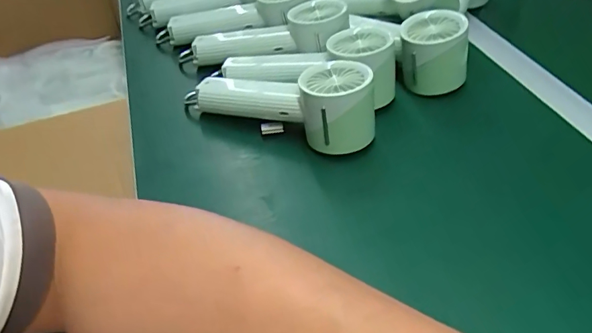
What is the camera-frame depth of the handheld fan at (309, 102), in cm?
41.9
